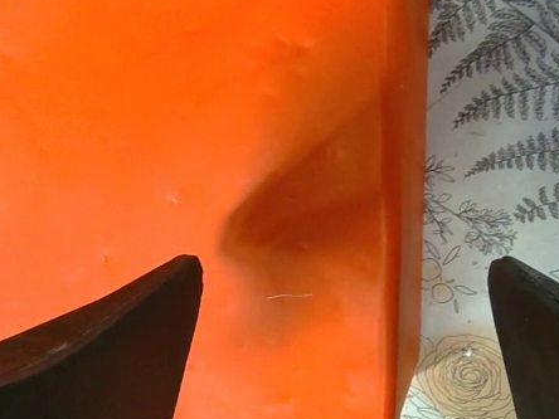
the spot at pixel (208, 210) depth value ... 160 mm
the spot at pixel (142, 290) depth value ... 118 mm
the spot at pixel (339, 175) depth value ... 139 mm
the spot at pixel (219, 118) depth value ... 149 mm
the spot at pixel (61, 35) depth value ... 159 mm
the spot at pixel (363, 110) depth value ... 132 mm
